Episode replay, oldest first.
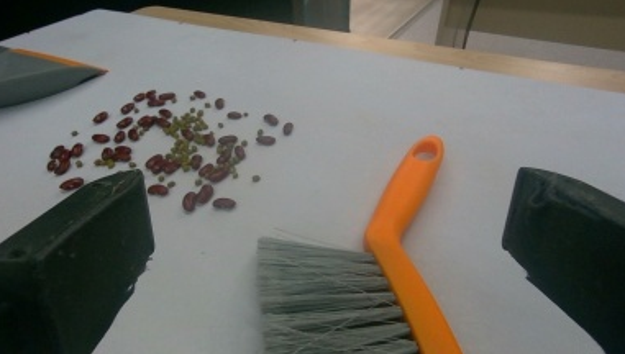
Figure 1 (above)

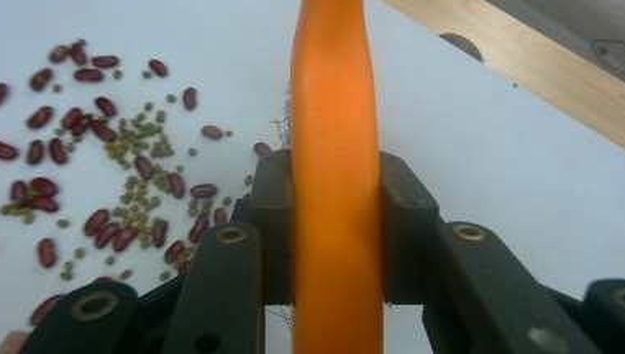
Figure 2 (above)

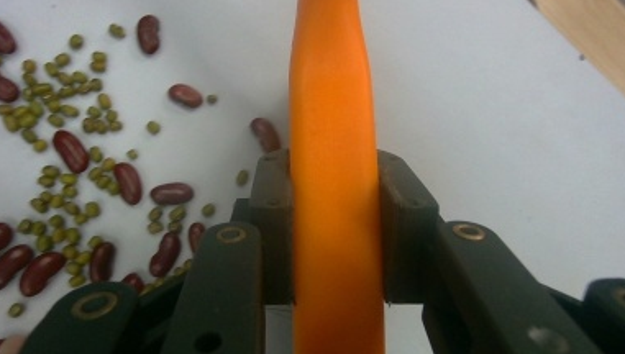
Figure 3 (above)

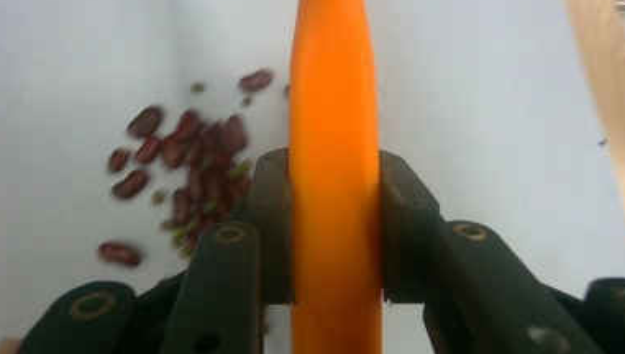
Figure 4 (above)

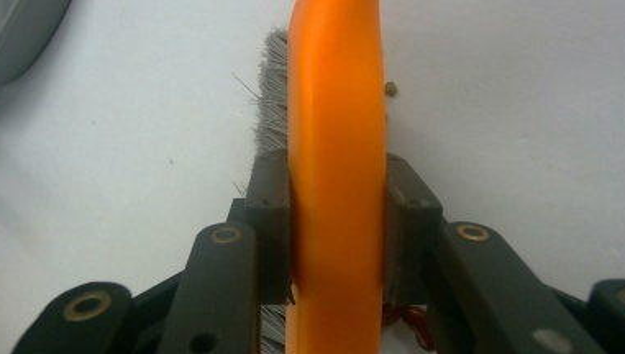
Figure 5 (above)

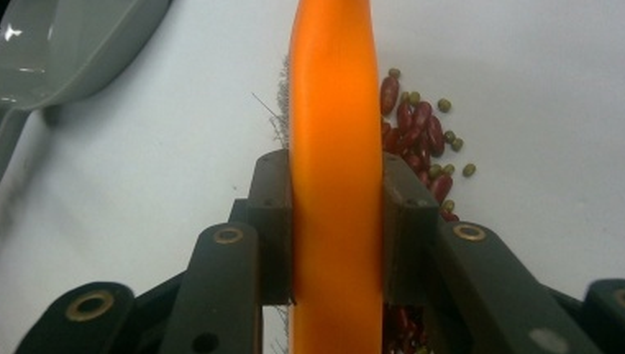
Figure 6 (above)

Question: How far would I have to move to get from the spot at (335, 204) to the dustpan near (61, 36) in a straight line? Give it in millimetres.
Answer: 352

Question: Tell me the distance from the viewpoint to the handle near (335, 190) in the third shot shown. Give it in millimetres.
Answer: 73

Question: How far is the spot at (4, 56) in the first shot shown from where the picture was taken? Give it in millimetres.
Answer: 438

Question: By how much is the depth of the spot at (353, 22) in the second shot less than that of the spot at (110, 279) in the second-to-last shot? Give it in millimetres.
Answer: 105

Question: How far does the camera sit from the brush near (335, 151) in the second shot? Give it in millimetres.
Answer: 74

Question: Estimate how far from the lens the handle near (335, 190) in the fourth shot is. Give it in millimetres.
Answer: 72

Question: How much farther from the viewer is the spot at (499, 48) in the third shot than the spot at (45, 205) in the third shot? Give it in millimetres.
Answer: 88

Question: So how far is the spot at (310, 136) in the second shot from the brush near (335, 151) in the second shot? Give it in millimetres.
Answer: 6

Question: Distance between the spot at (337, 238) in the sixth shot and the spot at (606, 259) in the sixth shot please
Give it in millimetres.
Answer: 97

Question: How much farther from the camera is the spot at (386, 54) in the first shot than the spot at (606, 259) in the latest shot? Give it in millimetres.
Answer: 333

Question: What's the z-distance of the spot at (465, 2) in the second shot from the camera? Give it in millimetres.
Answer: 340

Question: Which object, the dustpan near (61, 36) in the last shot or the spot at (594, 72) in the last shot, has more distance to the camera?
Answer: dustpan near (61, 36) in the last shot

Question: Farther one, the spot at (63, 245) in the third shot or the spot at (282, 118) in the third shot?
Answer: spot at (282, 118) in the third shot

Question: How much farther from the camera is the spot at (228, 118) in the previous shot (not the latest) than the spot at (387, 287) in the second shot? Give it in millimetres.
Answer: 78

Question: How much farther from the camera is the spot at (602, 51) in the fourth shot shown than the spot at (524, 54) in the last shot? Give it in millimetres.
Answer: 166

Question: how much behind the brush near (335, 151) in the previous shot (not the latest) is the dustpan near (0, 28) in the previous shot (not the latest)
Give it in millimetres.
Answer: 120

